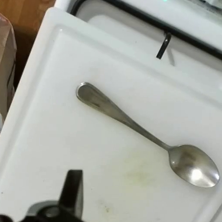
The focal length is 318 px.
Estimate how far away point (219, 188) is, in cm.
39.5
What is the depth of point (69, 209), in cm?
12.4
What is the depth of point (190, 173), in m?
0.386
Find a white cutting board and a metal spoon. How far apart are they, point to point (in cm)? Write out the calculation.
White cutting board: at (53, 165), depth: about 39.1 cm
Metal spoon: at (149, 133), depth: about 36.9 cm
Gap across the image: about 12.1 cm
Depth gap = 39.1 - 36.9 = 2.2 cm
Distance = sqrt(gap across the image^2 + depth gap^2) = sqrt(12.1^2 + 2.2^2) = 12.3 cm
